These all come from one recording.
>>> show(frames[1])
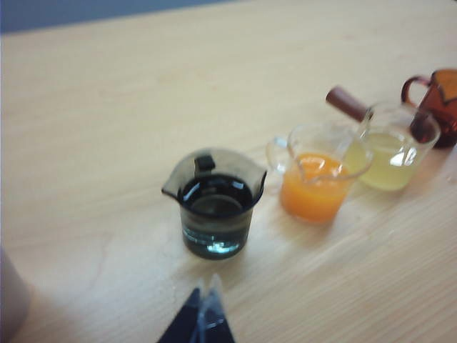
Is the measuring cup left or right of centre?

Right.

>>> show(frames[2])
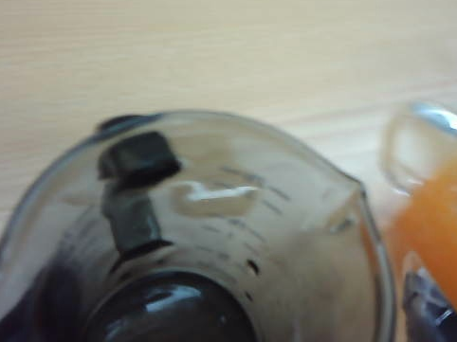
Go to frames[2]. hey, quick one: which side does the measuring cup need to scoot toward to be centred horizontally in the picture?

Right.

